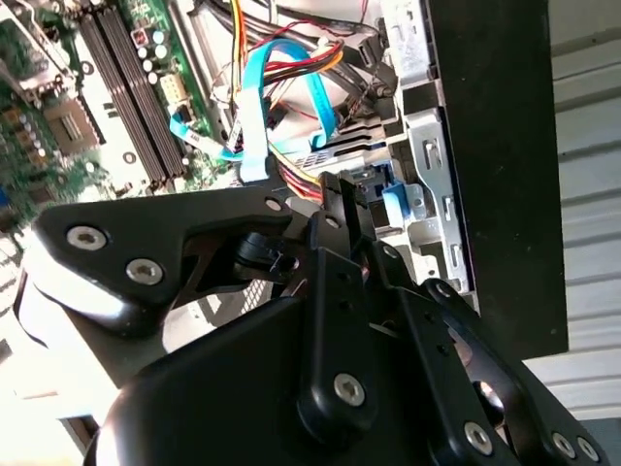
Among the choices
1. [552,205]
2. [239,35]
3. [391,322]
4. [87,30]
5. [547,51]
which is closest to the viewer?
[391,322]

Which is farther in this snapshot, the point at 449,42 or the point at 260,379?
the point at 449,42

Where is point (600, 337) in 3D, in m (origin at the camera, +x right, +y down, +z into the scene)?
(0.278, 0.102, 0.363)

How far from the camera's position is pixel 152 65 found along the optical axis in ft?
0.935

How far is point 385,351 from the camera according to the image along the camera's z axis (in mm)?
88

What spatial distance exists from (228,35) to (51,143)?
0.592ft

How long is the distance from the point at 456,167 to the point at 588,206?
0.808 ft

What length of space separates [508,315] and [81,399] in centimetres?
15.9

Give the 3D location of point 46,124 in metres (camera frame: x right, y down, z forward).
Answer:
(-0.221, -0.089, 0.319)

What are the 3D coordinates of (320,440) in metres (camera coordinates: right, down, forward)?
(0.002, 0.034, 0.062)

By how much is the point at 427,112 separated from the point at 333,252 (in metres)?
0.072

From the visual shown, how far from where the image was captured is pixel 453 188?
5.86 inches

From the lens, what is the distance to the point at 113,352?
66 mm

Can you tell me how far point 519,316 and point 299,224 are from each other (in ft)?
0.359

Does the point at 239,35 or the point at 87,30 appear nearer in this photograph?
the point at 239,35

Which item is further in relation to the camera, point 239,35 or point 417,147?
point 239,35

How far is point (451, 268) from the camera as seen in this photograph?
164 millimetres

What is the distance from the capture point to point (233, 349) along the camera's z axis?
69 millimetres

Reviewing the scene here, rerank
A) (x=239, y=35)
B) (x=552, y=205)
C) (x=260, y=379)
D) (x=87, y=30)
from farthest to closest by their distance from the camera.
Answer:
(x=87, y=30) → (x=239, y=35) → (x=552, y=205) → (x=260, y=379)

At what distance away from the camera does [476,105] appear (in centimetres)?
13.0

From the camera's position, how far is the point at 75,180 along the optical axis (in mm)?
340

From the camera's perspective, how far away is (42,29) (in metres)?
0.276

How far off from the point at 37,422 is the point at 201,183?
404mm
